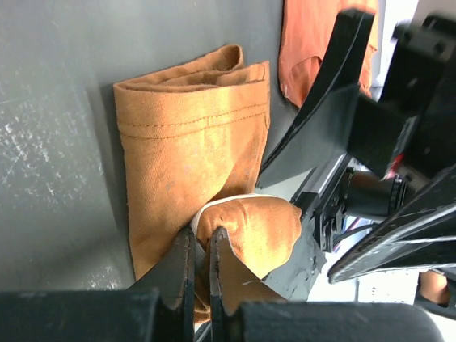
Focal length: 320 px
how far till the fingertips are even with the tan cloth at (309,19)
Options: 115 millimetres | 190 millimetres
190 millimetres
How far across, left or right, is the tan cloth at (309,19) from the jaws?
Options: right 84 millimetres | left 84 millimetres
right 84 millimetres
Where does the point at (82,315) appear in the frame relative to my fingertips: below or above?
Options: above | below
below
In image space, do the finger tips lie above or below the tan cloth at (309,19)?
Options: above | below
below
